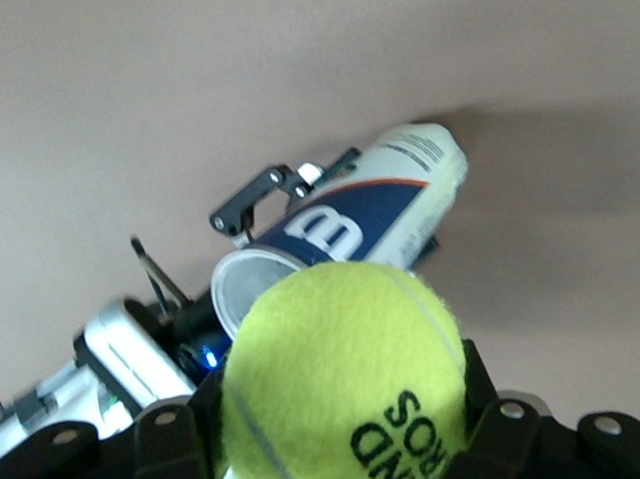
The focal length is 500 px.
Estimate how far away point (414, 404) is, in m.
0.113
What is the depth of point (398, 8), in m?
0.365
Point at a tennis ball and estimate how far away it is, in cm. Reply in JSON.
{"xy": [344, 379], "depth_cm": 11.1}
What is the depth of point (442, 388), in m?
0.118
